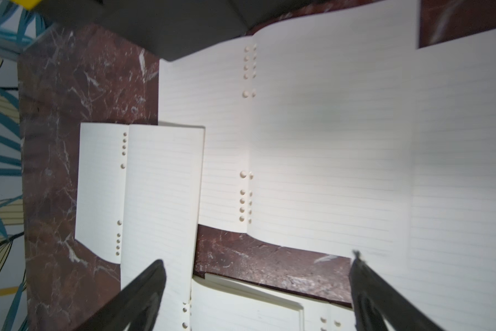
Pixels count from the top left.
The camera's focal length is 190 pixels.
From the camera's view, would pushing the page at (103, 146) on its left side make it slide toward the notebook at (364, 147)?
yes
To make the notebook as far from the camera as the page, which way would the notebook need to move, away from the camera or toward the camera?
away from the camera
If the gripper closed right now aiming at the page, on which side of the page, from the camera's view, would the gripper close, left or right?
right
Relative to the notebook, is steering to the right a move away from or toward it?
toward
Moving at the same steady speed straight from the camera, which could the gripper reach first, the notebook or the page?
the notebook
